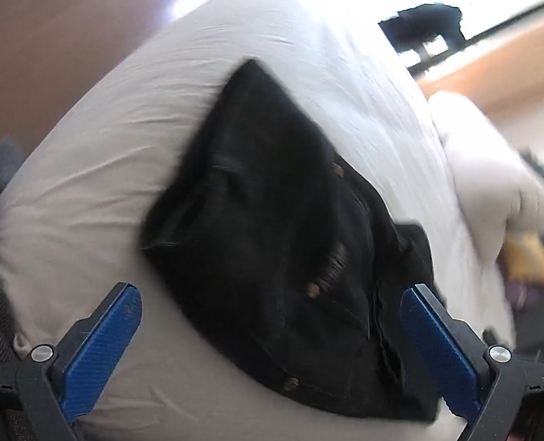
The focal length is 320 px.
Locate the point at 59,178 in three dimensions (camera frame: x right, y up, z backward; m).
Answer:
(-0.138, 0.024, -0.168)

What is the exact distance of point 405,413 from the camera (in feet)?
0.795

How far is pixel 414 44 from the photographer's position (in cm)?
173.7

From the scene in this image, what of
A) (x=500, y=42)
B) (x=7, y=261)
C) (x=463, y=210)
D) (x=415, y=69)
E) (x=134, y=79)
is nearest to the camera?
(x=7, y=261)

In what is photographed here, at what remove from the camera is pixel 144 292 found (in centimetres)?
16.7

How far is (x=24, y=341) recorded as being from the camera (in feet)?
0.406

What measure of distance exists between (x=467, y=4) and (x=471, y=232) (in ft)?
6.786

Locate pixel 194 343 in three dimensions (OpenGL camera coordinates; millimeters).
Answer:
(-45, -73, -171)

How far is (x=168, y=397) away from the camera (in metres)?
0.152

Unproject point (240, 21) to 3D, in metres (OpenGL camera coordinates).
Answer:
(-0.040, 0.246, -0.331)

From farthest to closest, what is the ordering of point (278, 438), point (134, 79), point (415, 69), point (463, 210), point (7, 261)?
point (415, 69)
point (463, 210)
point (134, 79)
point (278, 438)
point (7, 261)

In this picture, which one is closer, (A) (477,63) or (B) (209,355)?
(B) (209,355)

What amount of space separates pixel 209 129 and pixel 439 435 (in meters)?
0.488

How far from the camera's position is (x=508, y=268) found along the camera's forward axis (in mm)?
1325

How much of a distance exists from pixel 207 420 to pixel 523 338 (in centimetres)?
185.9

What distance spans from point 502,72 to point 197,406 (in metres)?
2.975

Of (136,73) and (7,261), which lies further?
(136,73)

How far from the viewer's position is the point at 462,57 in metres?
2.037

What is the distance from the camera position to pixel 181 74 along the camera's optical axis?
24.4cm

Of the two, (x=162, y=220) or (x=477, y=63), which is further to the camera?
(x=477, y=63)

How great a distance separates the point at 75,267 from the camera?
153mm

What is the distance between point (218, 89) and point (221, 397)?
0.775 ft

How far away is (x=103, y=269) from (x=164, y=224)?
0.047 m
